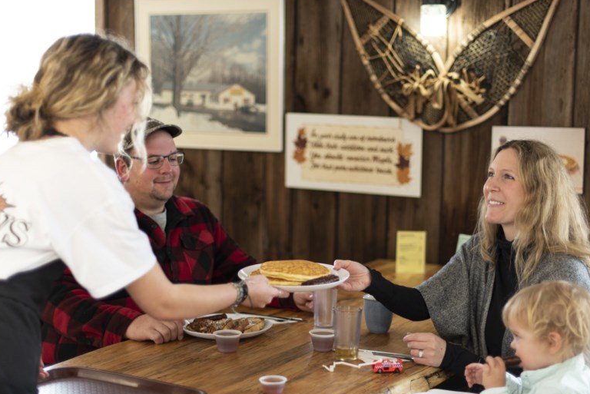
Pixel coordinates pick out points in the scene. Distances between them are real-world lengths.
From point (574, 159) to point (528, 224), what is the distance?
1.00 metres

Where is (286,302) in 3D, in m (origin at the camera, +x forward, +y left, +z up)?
(2.70, 0.03, -0.33)

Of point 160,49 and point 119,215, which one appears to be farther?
point 160,49

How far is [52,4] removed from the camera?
4427 mm

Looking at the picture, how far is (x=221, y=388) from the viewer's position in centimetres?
189

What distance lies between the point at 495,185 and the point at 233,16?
1.88 m

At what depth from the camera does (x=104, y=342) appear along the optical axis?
7.74 feet

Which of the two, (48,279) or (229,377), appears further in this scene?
(229,377)

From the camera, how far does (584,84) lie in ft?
10.4

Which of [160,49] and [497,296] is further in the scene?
[160,49]

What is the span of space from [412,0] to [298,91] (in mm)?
640

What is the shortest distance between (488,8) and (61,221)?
2256 mm

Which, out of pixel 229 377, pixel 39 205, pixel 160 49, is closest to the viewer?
pixel 39 205

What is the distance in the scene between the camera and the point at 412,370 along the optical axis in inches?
81.4

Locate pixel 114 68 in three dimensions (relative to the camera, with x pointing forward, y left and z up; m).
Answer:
(1.68, 0.35, 0.25)

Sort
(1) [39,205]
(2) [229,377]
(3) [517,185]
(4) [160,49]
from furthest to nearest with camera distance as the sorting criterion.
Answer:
(4) [160,49]
(3) [517,185]
(2) [229,377]
(1) [39,205]

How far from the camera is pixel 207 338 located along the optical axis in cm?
228

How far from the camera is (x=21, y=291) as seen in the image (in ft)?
5.20

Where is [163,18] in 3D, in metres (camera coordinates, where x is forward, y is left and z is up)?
(4.02, 0.61, 0.83)

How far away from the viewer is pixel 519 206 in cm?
231

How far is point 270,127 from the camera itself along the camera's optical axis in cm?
381

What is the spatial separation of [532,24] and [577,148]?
1.63 feet

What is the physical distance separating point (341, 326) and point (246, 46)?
202 centimetres
